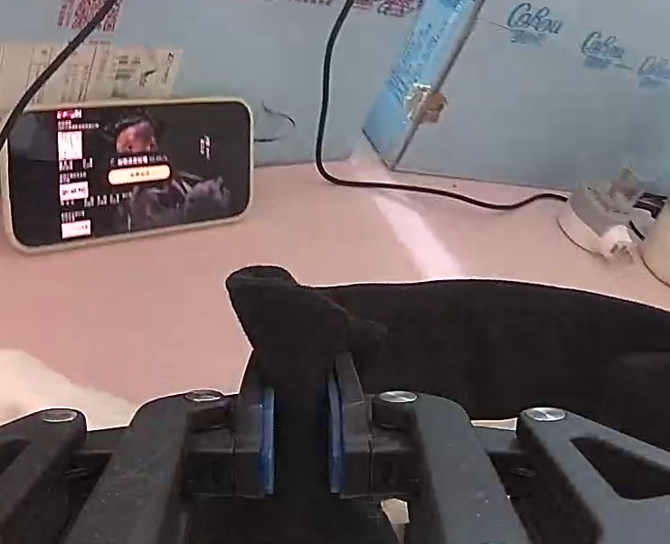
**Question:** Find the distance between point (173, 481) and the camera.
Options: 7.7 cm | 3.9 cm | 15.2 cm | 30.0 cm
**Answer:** 7.7 cm

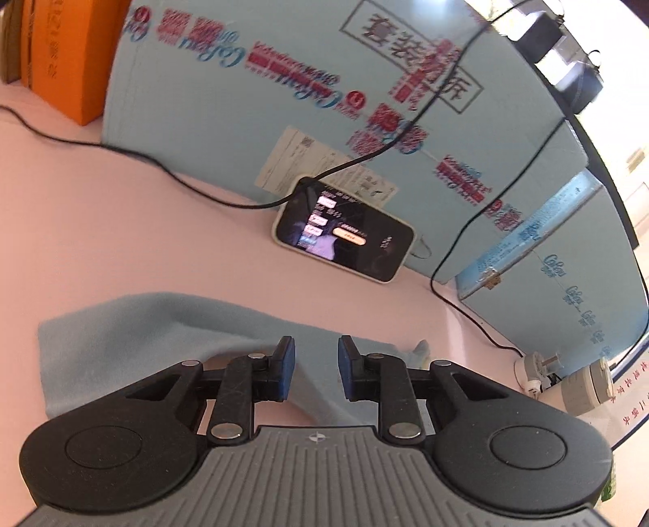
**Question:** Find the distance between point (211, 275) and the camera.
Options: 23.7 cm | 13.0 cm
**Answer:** 23.7 cm

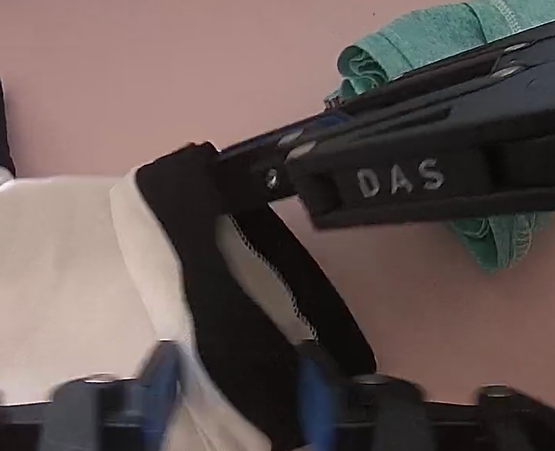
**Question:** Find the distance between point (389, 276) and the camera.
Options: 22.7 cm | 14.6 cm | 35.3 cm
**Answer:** 22.7 cm

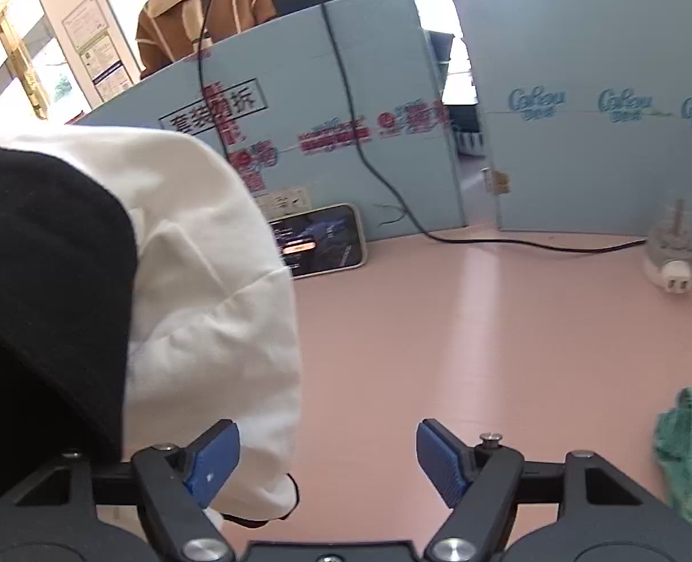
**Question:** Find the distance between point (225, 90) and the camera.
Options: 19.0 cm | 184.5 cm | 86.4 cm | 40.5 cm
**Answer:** 40.5 cm

